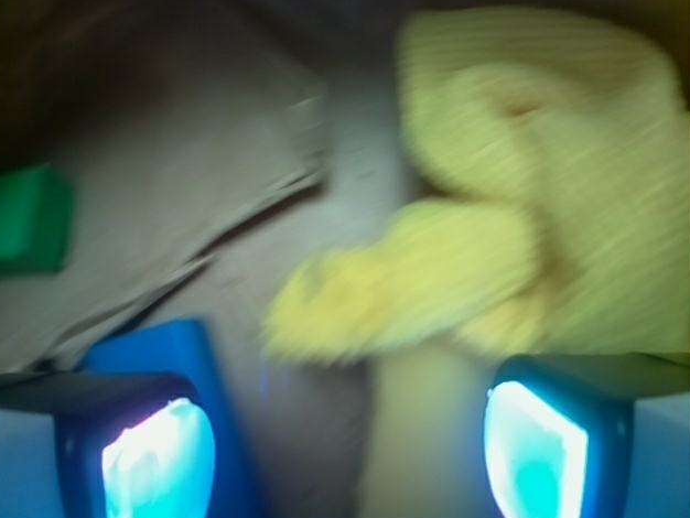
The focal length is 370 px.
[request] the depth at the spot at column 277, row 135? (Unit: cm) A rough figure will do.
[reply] I'd estimate 10 centimeters.
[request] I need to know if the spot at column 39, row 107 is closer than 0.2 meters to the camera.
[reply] Yes.
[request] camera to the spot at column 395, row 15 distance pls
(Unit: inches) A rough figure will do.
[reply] Somewhere near 4 inches.
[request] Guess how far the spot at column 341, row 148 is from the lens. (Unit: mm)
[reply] Around 102 millimeters.
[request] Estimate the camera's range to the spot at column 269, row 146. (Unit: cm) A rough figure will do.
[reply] I'd estimate 10 centimeters.
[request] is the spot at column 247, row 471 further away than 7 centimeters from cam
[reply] Yes.
